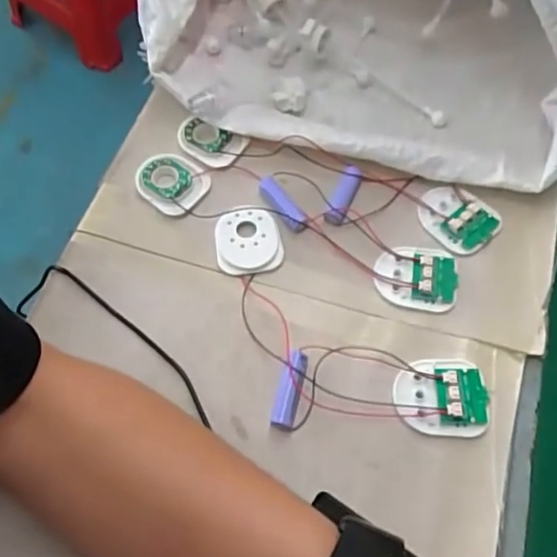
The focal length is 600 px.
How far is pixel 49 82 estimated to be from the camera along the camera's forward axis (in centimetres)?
173.5

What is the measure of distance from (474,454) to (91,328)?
10.37 inches

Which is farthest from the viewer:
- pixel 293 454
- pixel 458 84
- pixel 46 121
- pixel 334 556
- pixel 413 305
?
pixel 46 121

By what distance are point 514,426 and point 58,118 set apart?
1.59 metres

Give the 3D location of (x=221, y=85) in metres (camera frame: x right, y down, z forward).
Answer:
(-0.050, -0.169, 0.512)

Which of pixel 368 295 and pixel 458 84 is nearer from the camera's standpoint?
pixel 368 295

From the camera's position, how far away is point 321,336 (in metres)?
0.42

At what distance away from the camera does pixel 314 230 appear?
0.45 m

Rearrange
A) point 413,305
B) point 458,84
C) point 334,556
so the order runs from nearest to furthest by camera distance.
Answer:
1. point 334,556
2. point 413,305
3. point 458,84

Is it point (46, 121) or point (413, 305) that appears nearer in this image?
point (413, 305)

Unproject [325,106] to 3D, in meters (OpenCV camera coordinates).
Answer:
(0.042, -0.154, 0.527)

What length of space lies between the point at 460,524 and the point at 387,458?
5.3cm

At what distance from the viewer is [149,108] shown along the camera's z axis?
1.664 ft

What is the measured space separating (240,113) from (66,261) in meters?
0.18

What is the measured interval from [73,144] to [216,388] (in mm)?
1378

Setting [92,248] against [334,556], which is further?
[92,248]

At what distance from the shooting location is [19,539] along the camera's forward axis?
35.4 cm

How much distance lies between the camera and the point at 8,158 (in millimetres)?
1539

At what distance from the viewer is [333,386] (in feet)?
1.30

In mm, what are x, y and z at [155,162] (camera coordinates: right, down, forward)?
(-100, -95, 475)

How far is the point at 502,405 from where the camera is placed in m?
0.39

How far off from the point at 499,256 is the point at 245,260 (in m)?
0.19

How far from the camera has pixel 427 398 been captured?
15.33 inches
